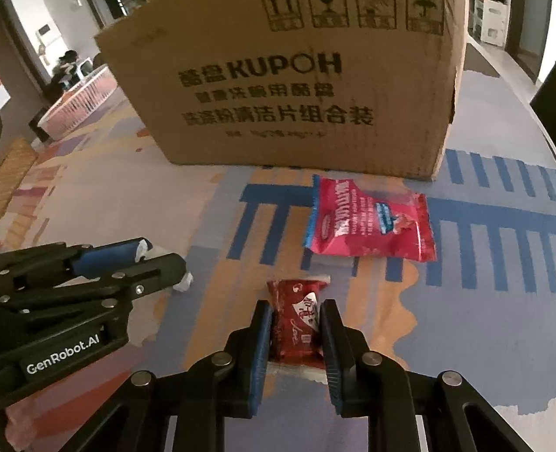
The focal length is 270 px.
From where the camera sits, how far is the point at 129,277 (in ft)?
0.380

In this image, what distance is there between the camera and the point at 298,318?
10.7 centimetres

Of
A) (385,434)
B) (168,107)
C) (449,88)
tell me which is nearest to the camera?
(385,434)

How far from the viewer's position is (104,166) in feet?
0.988

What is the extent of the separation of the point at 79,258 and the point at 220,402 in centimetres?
12.6

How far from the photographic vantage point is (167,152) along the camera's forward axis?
0.753 ft

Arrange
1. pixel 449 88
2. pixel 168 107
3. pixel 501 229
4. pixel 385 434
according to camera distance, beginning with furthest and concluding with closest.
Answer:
pixel 168 107
pixel 501 229
pixel 449 88
pixel 385 434

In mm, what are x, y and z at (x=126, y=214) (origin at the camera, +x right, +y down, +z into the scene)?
(-144, -12, 228)

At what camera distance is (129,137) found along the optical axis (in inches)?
12.70

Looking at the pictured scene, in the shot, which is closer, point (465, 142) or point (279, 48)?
point (279, 48)

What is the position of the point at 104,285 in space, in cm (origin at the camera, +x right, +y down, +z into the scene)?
(-7.6, 2.5, 9.7)

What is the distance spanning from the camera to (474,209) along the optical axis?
146mm

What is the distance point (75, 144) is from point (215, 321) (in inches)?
19.68

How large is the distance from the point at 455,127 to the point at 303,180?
5.89 inches

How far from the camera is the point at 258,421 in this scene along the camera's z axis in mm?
113

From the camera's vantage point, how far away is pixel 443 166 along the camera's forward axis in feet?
0.561

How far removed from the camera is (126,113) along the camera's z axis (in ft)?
1.294

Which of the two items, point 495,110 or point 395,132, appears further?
point 495,110

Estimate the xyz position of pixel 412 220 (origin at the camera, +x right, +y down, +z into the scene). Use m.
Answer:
(0.068, -0.003, 0.125)

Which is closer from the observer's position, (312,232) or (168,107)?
(312,232)

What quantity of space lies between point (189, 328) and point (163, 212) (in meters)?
0.105

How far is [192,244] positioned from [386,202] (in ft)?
0.434

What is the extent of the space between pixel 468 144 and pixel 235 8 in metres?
0.200
